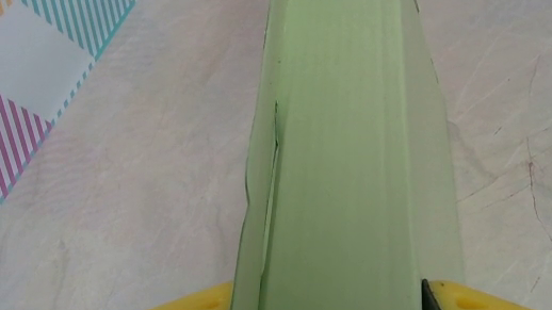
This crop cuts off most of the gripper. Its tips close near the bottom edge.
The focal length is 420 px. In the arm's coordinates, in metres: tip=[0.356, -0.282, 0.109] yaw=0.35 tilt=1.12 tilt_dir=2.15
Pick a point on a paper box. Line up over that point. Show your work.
Paper box: pixel (352, 190)
Where the gripper would land: (338, 306)
Offset right in the picture: about 0.009 m
Offset up in the picture: about 0.022 m
Picture right, in the arm's axes = (cos(yaw), sin(yaw)) = (cos(0.35), sin(0.35)) = (0.939, 0.343)
Picture up, in the arm's axes = (-sin(yaw), cos(yaw)) = (-0.343, 0.939)
Move = offset right * picture right + offset up * picture up = 0.009 * (0.939, 0.343) + 0.022 * (-0.343, 0.939) = (0.001, 0.024) m
New position = tip + move = (0.356, -0.282) + (0.001, 0.024) = (0.357, -0.258) m
Distance to move = sqrt(0.001^2 + 0.024^2) = 0.024 m
Lined up already (within 0.02 m)? 0.024 >= 0.02, so no
